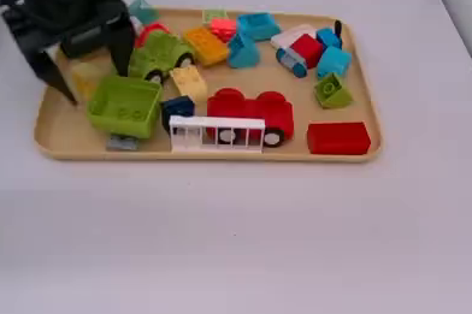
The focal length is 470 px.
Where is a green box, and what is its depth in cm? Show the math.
Pixel: (124, 107)
Endpoints: (91, 100), (159, 112)
Size in pixels = sqrt((159 - 91)^2 + (112 - 100)^2) = 69 px
Actual size ≈ 7.0 cm
Distance = focal length * actual size / size in pixels = 470 * 7.0 / 69 = 47.7 cm
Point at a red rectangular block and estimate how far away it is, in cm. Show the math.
Pixel: (328, 137)
Endpoints: (307, 138), (369, 138)
Size in pixels = 369 - 307 = 62 px
Actual size ≈ 6.7 cm
Distance = focal length * actual size / size in pixels = 470 * 6.7 / 62 = 50.8 cm
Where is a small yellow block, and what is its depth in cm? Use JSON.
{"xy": [212, 51], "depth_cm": 57.5}
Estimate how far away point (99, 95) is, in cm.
49.1
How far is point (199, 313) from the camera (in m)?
0.408
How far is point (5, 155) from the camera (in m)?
0.483
